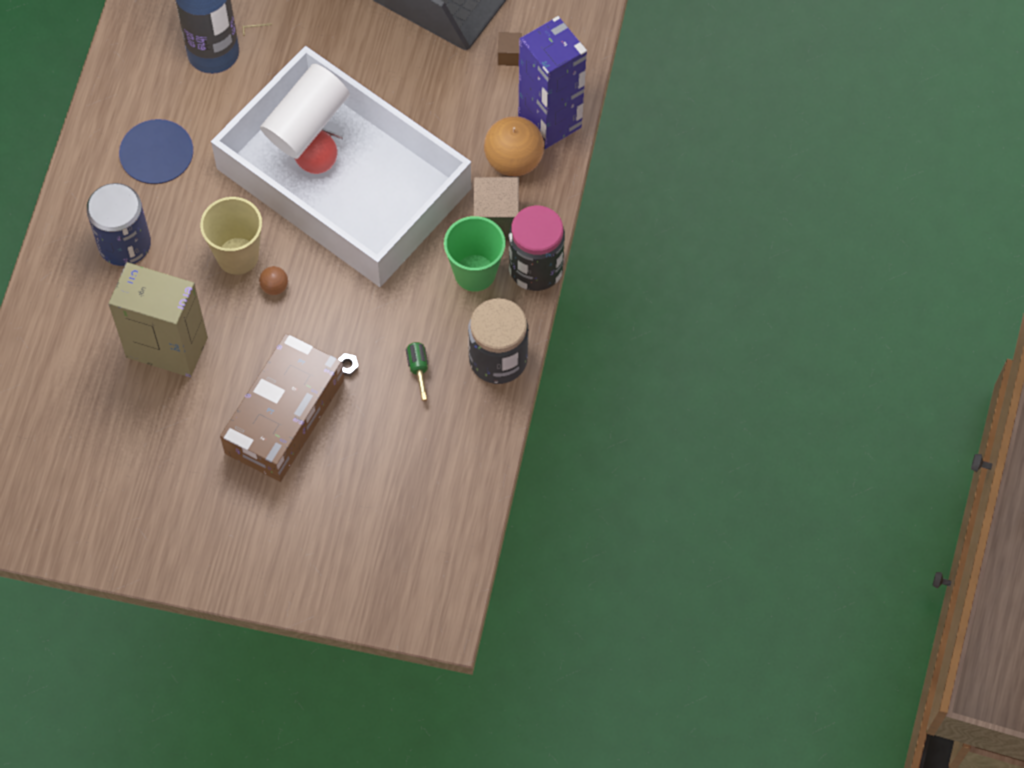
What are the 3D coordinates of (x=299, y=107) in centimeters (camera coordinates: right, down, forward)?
(-28.8, -37.5, 315.2)

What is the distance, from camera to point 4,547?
3036mm

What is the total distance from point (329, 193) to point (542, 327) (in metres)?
0.363

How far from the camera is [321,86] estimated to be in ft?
10.366

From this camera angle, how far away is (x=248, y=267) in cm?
319.6

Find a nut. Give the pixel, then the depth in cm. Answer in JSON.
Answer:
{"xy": [351, 360], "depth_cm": 314.4}

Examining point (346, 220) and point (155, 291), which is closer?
point (155, 291)

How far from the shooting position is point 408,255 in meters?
3.219

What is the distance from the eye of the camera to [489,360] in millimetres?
3072

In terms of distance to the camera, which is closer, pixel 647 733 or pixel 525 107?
pixel 525 107

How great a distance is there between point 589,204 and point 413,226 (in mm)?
1081

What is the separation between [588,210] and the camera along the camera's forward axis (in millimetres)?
4200

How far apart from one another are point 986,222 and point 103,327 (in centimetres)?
176.1

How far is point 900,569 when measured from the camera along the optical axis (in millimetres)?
3915

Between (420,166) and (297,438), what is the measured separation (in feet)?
1.526

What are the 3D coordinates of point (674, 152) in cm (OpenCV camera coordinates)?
(29.8, -42.4, 425.3)

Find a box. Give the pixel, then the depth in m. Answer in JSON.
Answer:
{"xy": [496, 201], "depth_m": 3.183}

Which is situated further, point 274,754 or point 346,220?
point 274,754

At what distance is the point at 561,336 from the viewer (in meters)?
4.093
